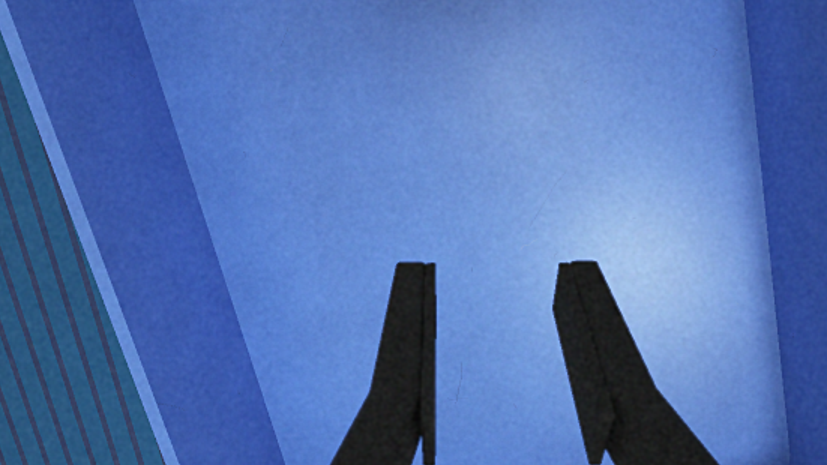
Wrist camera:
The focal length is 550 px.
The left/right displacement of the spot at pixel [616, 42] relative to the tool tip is 2 in right.
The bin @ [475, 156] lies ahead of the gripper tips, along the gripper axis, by 5 in.
